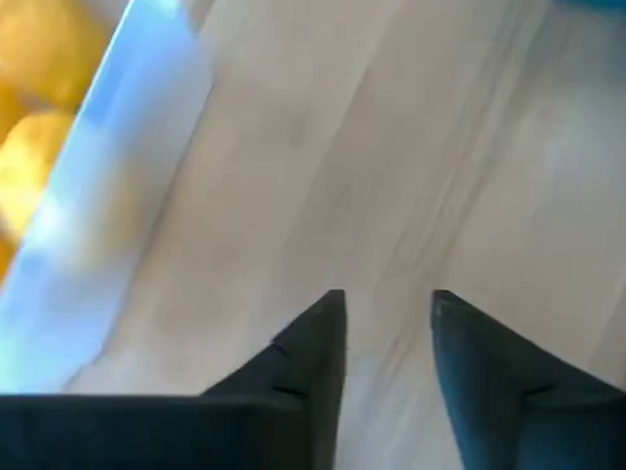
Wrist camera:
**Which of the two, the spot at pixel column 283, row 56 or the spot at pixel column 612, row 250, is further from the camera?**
the spot at pixel column 283, row 56

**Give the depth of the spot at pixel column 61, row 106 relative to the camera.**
7.8 inches

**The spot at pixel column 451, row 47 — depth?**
7.1 inches

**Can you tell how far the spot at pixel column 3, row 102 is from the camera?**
7.3 inches

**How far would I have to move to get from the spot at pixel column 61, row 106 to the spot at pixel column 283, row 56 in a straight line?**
4.0 inches

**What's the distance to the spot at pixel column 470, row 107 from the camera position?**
6.9 inches

